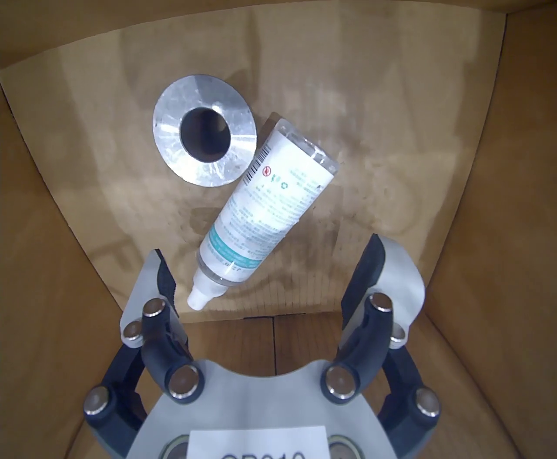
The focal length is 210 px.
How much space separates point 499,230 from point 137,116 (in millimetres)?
228

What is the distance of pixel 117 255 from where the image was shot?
0.163m

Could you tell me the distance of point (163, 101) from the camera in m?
0.098

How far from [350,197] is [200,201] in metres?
0.103

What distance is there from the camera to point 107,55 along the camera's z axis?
0.338 ft

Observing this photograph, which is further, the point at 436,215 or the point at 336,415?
the point at 436,215

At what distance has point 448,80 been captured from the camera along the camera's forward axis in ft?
0.363

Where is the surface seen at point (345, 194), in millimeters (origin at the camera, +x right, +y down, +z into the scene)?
(51, -23, 144)

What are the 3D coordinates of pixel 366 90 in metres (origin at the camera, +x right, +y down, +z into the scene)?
(0.054, -0.078, 0.114)

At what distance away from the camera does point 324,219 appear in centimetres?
15.3

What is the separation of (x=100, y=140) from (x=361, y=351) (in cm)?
17.1

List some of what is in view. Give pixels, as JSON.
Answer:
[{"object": "white tube", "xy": [269, 191]}, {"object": "metal ring", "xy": [203, 135]}]

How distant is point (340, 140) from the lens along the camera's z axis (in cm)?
12.7

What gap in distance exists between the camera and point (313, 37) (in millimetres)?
102

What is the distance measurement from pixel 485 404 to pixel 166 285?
0.215m

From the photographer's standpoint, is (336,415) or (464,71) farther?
(464,71)

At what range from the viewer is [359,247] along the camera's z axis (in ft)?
0.541

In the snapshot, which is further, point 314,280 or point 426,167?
point 314,280
